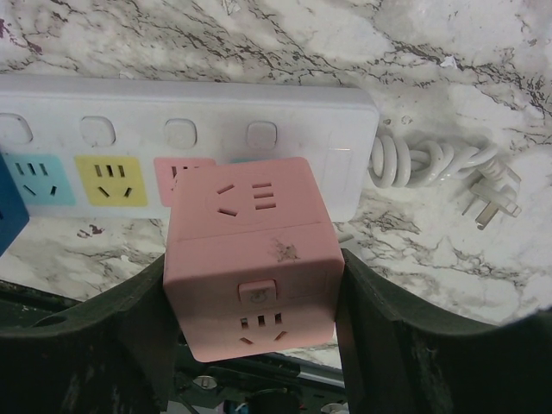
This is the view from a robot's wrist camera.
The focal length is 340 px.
Camera-to-spot at (x=118, y=143) range, in centimetres? -> 17.6
Are the camera and the spot at (x=523, y=297) separated by more than 70 cm? (yes/no) -> no
distance from camera to the spot at (x=421, y=178), in centimetres? -> 19.8
Measure how far the spot at (x=70, y=74) and the spot at (x=56, y=166) are from each other. Report lengths in centimetres. -> 5.0
